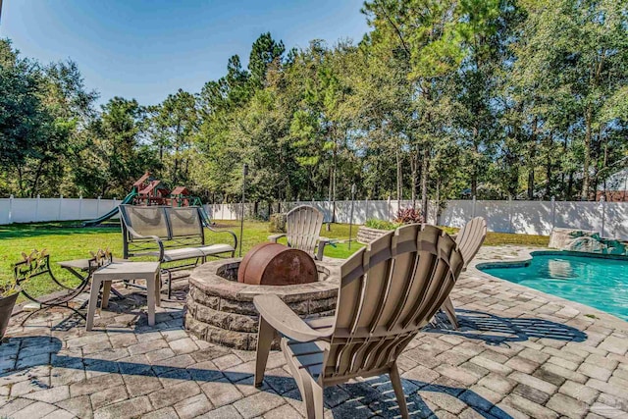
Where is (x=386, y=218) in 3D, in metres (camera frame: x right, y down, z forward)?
(3.99, 0.49, 17.45)

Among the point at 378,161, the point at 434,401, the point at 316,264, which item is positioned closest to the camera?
the point at 434,401

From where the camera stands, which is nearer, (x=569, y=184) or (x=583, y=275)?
(x=583, y=275)

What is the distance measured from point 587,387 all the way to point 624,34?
13734 millimetres

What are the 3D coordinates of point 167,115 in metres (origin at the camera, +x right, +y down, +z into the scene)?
(-12.34, -7.93, 26.56)

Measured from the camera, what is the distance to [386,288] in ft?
4.40

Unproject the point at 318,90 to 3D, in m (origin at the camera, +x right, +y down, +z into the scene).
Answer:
(0.25, -6.80, 18.08)

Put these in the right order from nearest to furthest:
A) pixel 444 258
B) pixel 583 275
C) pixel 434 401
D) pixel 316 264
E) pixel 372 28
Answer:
1. pixel 444 258
2. pixel 434 401
3. pixel 316 264
4. pixel 583 275
5. pixel 372 28

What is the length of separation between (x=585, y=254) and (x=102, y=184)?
81.5ft

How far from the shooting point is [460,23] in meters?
12.2

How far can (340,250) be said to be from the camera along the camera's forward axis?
27.6 feet

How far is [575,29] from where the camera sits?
36.4ft

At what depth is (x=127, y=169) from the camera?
21.4 meters

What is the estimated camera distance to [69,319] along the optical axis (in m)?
2.94

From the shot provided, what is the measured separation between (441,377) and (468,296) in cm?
237

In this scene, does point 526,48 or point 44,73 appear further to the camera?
point 44,73

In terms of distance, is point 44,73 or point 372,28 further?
point 44,73

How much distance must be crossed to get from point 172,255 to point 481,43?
634 inches

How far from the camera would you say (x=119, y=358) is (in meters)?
2.25

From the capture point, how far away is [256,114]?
62.0ft

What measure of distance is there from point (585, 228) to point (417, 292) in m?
14.6

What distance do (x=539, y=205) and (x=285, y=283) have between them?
14.3 meters

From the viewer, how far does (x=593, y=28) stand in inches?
426
